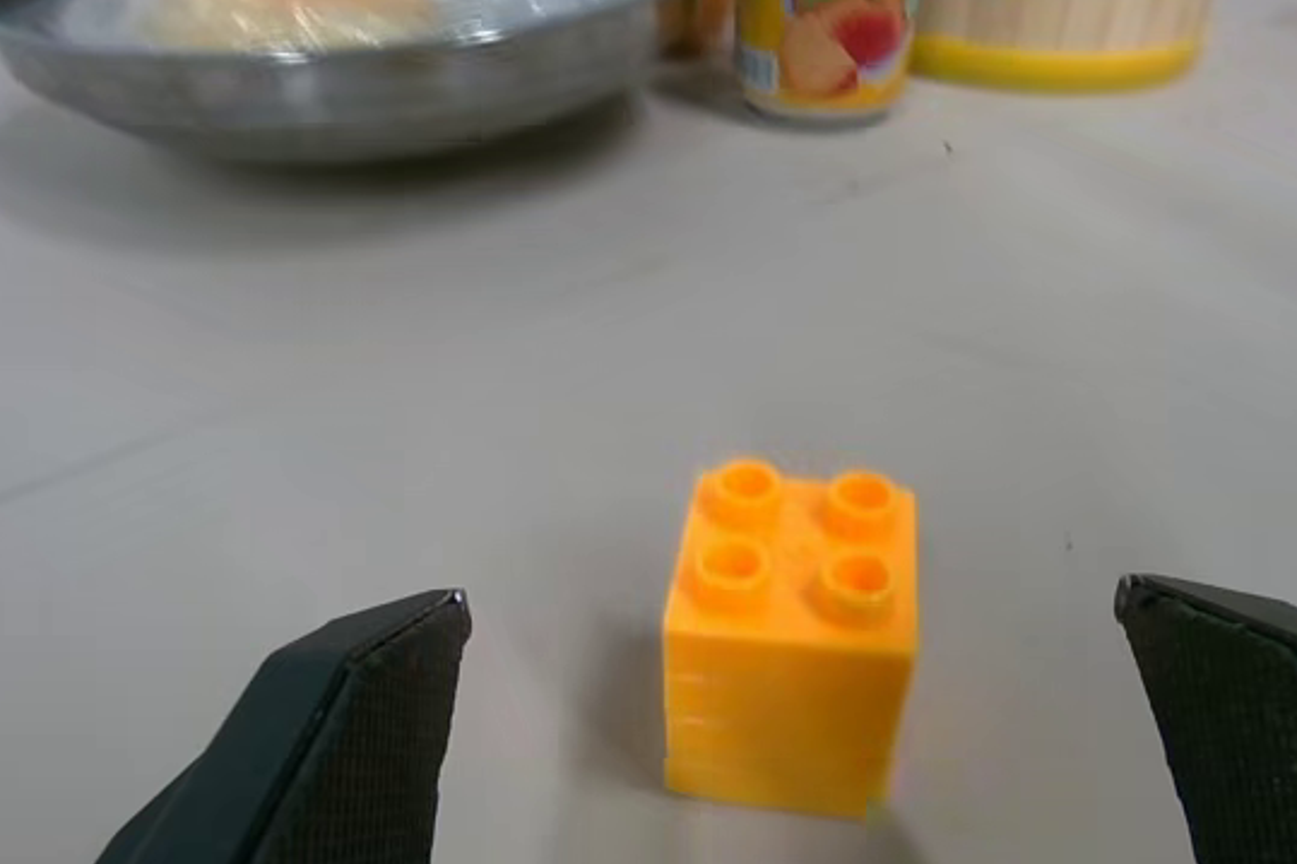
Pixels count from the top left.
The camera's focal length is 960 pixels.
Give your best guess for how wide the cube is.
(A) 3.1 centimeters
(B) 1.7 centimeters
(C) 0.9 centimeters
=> (A)
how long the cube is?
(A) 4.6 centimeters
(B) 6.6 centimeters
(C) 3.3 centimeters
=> (A)
